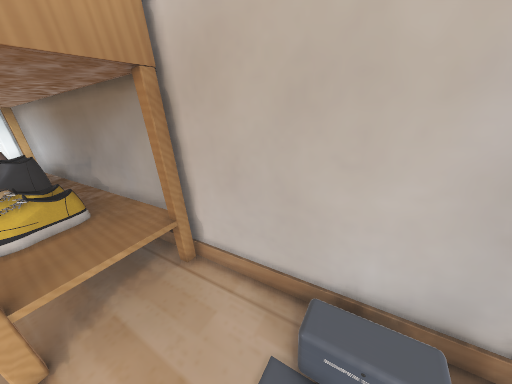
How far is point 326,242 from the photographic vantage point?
1.375 feet

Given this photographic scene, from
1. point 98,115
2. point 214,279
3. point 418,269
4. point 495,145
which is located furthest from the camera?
point 98,115

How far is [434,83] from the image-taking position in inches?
10.01

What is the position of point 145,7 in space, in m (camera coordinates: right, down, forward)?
(-0.247, -0.413, 0.446)

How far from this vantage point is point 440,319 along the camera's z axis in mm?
354

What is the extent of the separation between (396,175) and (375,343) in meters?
0.260

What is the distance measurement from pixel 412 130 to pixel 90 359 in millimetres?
719

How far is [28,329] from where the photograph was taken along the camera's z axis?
477 mm

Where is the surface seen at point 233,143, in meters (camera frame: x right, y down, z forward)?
(-0.051, -0.110, 0.453)

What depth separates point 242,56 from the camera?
371mm

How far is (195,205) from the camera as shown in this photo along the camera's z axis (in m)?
0.612

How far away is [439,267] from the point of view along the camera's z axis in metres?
0.326

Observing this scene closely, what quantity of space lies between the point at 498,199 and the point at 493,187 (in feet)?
0.059

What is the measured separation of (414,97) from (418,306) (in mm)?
362

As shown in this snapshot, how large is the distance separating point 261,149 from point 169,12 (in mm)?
346

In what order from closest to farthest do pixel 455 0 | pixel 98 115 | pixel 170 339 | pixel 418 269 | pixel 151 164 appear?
pixel 455 0, pixel 418 269, pixel 170 339, pixel 151 164, pixel 98 115

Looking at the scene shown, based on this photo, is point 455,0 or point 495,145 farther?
point 495,145

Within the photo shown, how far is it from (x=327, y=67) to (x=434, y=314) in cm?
46.4

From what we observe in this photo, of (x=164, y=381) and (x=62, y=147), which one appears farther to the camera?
(x=62, y=147)

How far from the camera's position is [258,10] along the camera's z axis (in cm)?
33.0

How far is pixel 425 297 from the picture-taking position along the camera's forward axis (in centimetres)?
35.4

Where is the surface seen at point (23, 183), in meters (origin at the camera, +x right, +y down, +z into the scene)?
(-0.953, -0.035, 0.816)

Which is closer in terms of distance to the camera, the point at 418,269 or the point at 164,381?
the point at 418,269
